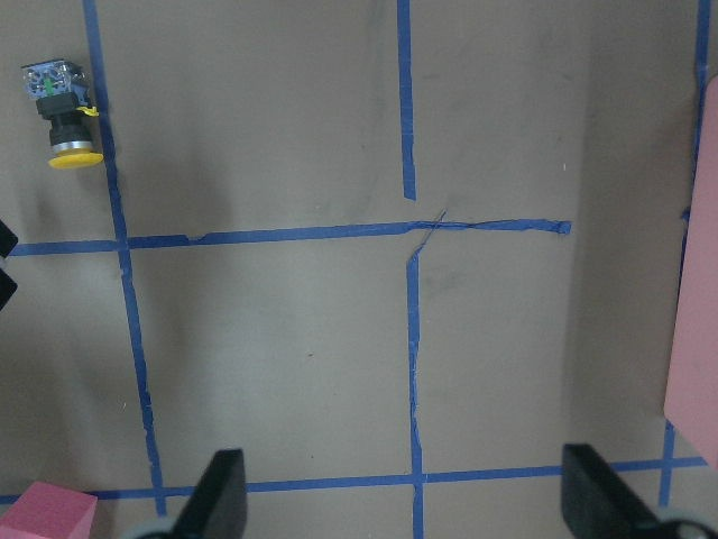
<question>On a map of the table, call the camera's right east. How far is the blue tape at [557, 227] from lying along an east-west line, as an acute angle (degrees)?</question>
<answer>2</answer>
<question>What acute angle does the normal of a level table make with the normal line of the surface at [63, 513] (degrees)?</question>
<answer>90</answer>
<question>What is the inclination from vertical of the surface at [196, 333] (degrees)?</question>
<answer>90</answer>
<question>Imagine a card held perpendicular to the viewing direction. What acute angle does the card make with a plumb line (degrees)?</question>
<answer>78</answer>
